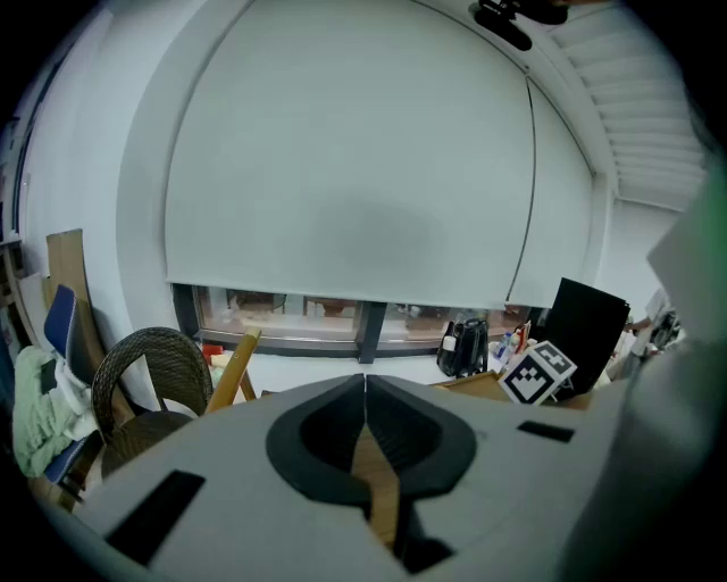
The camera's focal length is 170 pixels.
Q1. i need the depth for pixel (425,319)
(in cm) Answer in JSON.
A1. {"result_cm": 120.1}

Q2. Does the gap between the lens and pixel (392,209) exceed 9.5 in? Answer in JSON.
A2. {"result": true}

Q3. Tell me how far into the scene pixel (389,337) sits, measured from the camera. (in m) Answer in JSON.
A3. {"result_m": 1.043}

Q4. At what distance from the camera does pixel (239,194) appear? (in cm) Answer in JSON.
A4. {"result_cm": 45.5}

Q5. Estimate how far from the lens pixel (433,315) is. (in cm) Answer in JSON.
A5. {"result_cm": 119.4}

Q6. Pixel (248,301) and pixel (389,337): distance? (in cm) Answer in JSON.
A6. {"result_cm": 90.0}

